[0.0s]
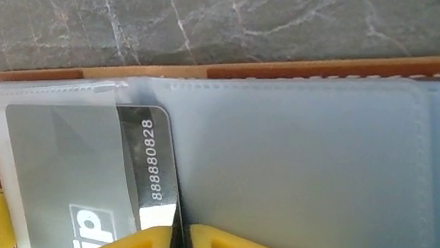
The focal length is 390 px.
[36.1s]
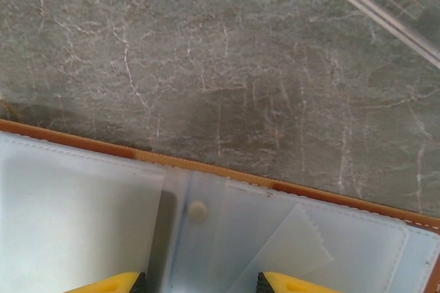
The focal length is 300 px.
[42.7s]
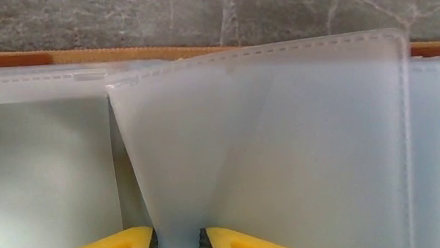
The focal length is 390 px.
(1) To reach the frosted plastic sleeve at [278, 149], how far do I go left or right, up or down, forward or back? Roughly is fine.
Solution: 1 inch right; 1 inch up; 0 inches back.
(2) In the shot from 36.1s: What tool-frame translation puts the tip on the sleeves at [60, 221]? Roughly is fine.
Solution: 2 inches left; 1 inch up; 1 inch forward.
